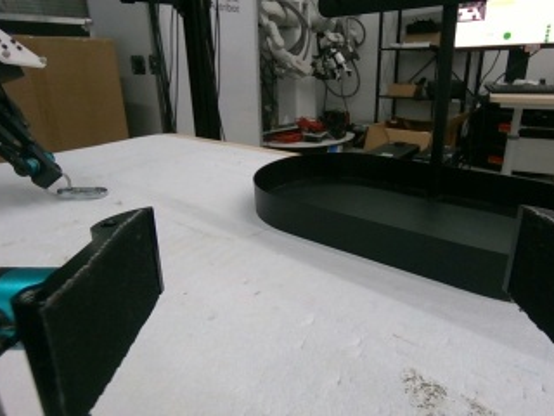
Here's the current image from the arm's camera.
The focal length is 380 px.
How much farther off is point x=341, y=54 than point x=511, y=305?
286.8cm

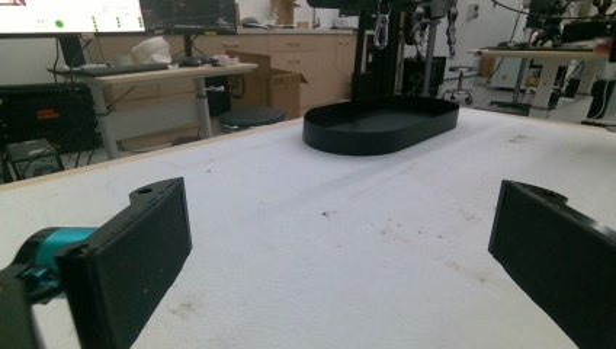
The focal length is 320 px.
How much farther off is point x=140, y=131 than point x=337, y=205?
142.1cm

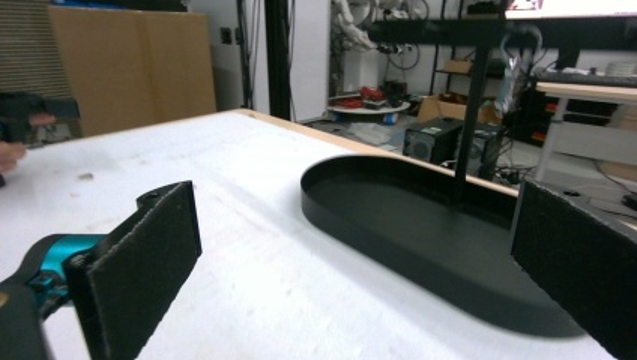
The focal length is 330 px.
How much farther off is point x=442, y=158 than point x=263, y=254?
136.7cm

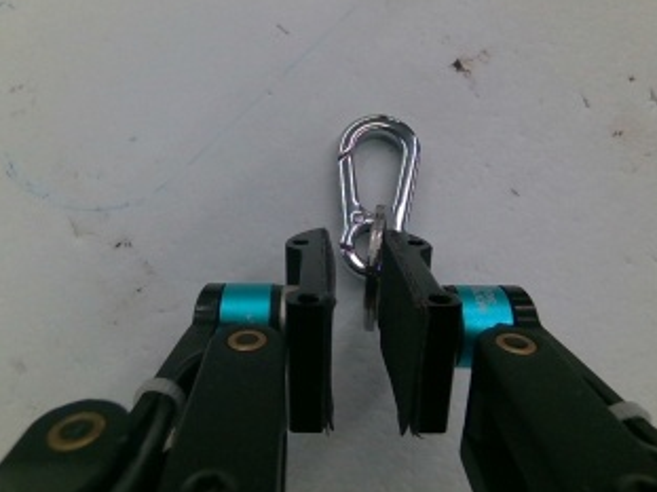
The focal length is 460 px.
How much farther off is point x=260, y=269 than point x=510, y=313?
4.6cm

